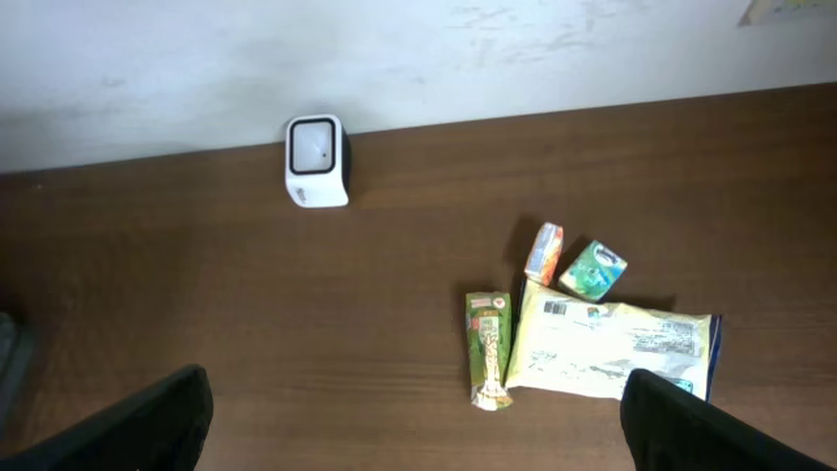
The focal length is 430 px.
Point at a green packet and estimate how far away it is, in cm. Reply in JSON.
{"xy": [487, 305], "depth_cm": 52.4}
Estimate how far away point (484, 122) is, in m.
0.706
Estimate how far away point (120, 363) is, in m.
0.634
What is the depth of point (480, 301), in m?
0.530
